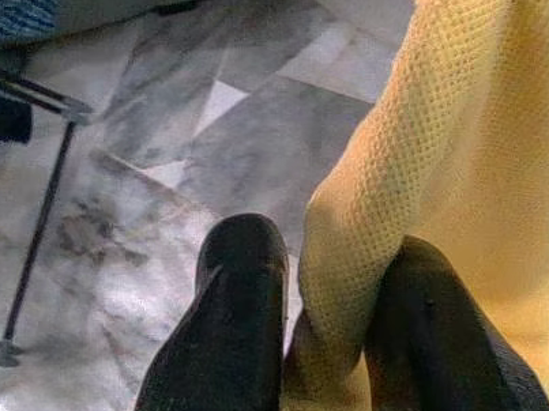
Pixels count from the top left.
**Question:** How far is the yellow garment at [508, 154] from me, looking through this camera?
**Answer:** 3.8 inches

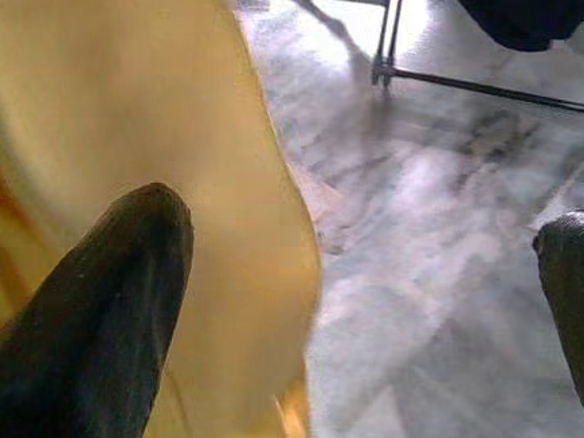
**Question:** How far is the surface at [161, 315] from me, looking through this camera?
**Answer:** 3.4 inches

